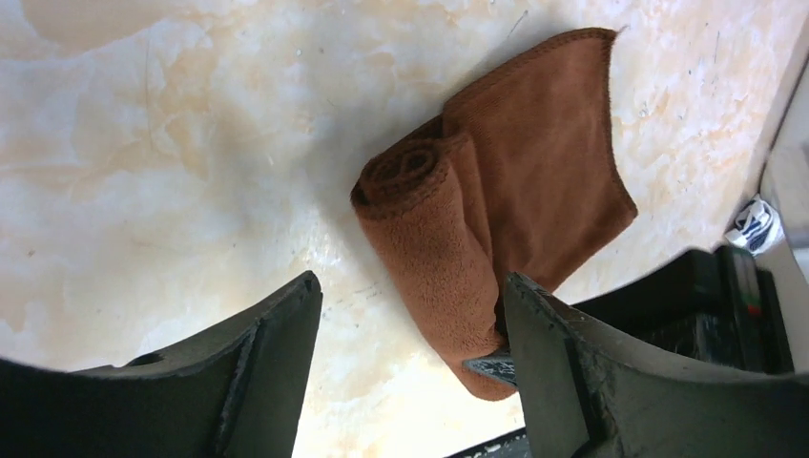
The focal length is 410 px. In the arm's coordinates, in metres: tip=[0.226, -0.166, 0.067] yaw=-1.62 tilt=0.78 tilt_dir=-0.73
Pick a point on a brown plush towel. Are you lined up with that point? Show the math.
Brown plush towel: at (492, 197)
Where the gripper would land, going straight down: (346, 239)
Offset right in the image ≈ 0.084 m
Offset up in the image ≈ 0.012 m
Image right, in the arm's axes = (cos(yaw), sin(yaw)) = (cos(-1.62), sin(-1.62)) = (-0.049, -0.999)
Image up, in the arm's axes = (-sin(yaw), cos(yaw)) = (0.999, -0.049)
Move = offset right · image right + offset up · image up = 0.084 · (-0.049, -0.999) + 0.012 · (0.999, -0.049) = (0.008, -0.085) m
New position = tip + move = (0.226, -0.166) + (0.008, -0.085) = (0.234, -0.251) m
Length of the move = √(0.008² + (-0.085)²) = 0.085 m
Lined up (within 0.02 m)? 0.085 ≥ 0.02, so no
